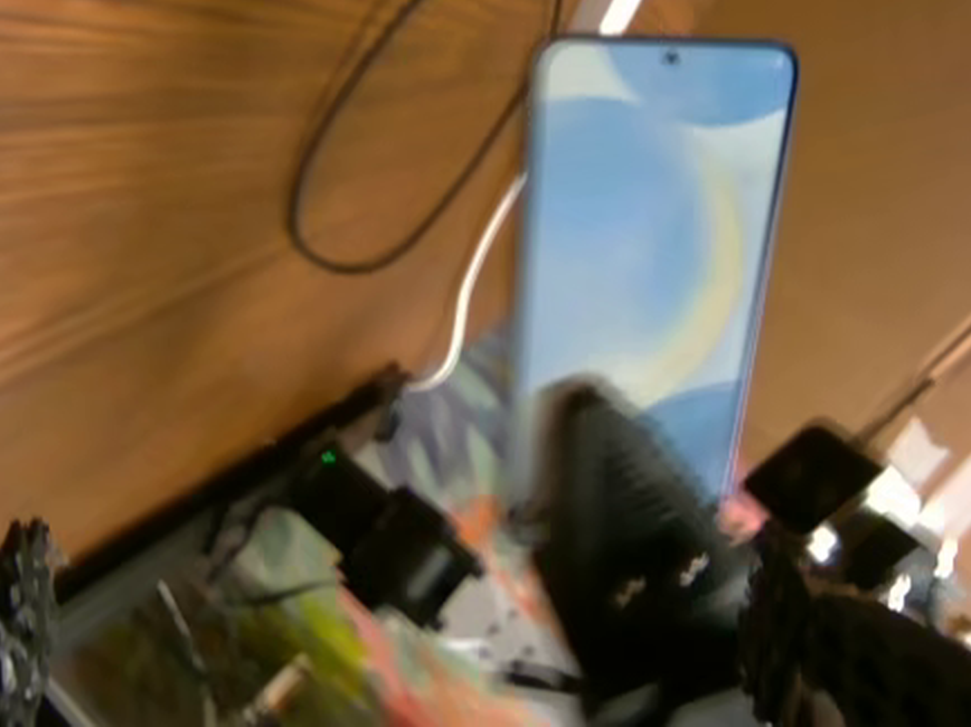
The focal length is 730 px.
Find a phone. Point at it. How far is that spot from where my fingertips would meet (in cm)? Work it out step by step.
Where the fingertips would meet: at (401, 582), depth ~ 9.5 cm
Phone: at (658, 110), depth ~ 19.9 cm
Forward = object depth - fingertip depth = 19.9 - 9.5 = 10.4 cm
Right of the fingertips ~ 7.0 cm
Down from the fingertips ~ -9.3 cm
Total distance = sqrt(forward**2 + right**2 + down**2) = sqrt(10.4**2 + 7.0**2 + (-9.3)**2) = 15.6 cm
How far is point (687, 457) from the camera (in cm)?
23.4
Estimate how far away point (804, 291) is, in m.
0.867
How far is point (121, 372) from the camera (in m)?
0.345
